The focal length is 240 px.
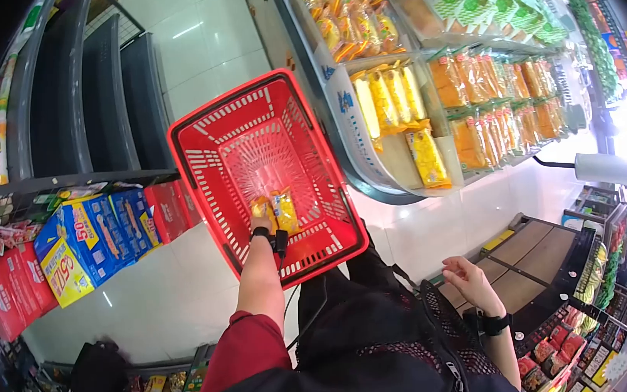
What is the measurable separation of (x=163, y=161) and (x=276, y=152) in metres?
0.690

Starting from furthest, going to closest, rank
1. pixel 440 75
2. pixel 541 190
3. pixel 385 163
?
1. pixel 541 190
2. pixel 385 163
3. pixel 440 75

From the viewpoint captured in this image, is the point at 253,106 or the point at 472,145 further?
the point at 253,106

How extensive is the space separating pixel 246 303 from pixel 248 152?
543mm

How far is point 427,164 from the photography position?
1.548ft

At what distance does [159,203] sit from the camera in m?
0.790

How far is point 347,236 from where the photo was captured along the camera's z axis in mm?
623

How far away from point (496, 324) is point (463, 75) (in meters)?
0.472

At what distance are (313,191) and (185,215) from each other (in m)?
0.647

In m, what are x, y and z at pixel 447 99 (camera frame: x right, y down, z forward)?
(0.272, -0.205, 0.405)

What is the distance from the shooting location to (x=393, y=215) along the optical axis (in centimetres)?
138.6

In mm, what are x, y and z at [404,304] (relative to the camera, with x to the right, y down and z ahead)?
(142, 170, 325)

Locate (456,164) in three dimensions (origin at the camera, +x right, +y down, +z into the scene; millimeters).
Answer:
(303, -72, 437)

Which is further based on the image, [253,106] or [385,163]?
[253,106]

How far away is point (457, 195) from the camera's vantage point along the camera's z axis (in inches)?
58.49

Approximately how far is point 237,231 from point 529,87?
3.147ft

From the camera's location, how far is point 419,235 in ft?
4.818

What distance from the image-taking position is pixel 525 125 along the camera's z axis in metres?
0.446

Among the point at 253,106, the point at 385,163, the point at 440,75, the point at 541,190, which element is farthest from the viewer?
the point at 541,190

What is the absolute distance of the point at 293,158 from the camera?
0.765m

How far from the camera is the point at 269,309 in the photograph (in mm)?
302

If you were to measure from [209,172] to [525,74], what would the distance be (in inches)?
38.01
